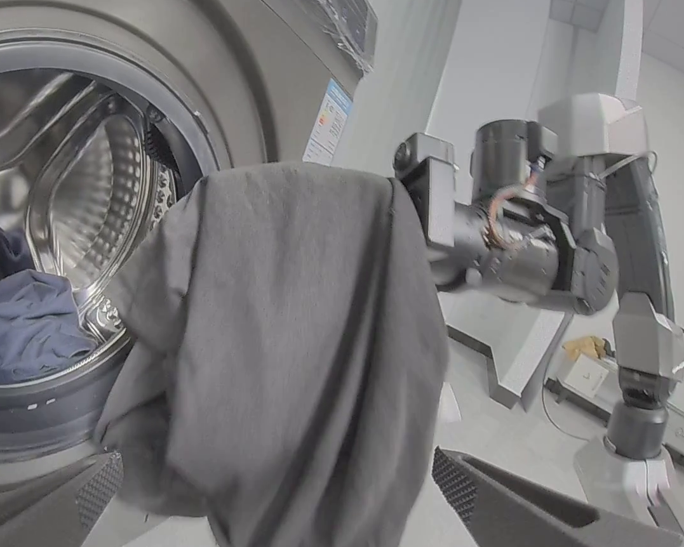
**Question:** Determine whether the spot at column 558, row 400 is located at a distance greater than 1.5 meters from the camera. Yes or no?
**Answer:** Yes

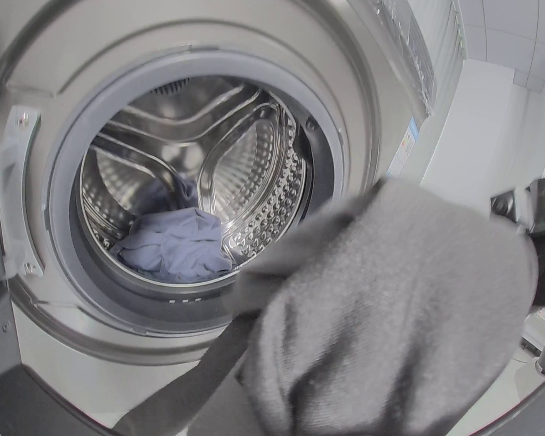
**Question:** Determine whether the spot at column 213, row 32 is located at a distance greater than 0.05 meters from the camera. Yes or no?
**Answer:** Yes

